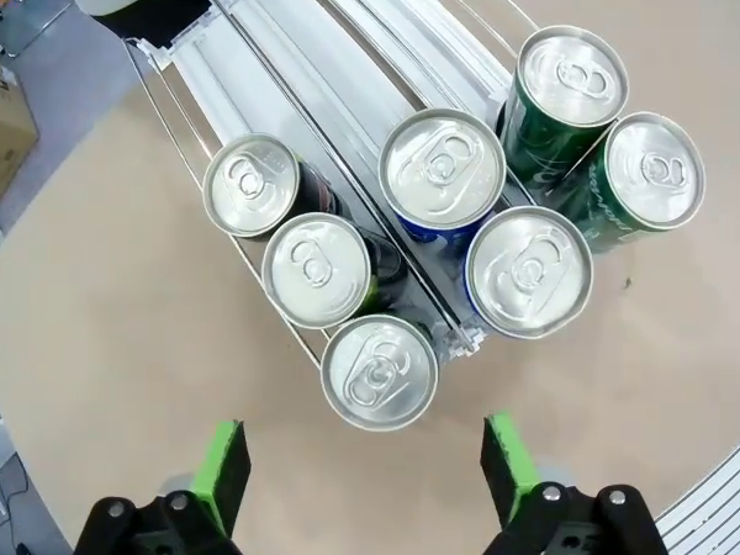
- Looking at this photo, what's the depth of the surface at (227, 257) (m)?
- 0.342 m
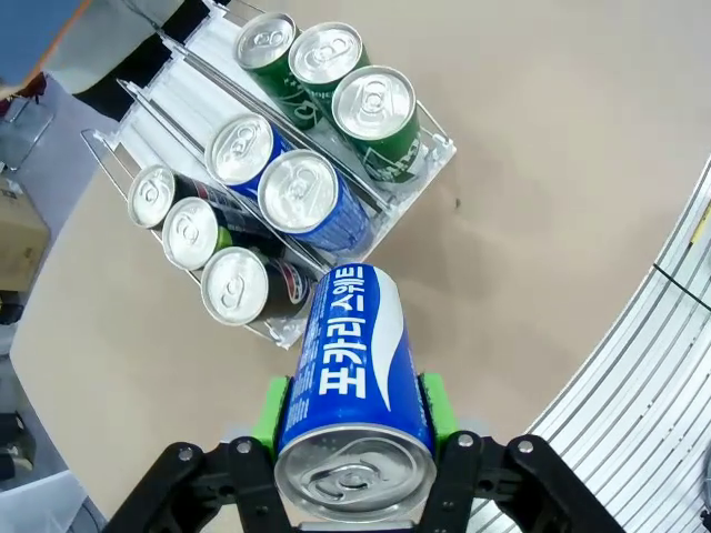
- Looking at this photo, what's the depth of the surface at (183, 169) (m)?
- 0.419 m
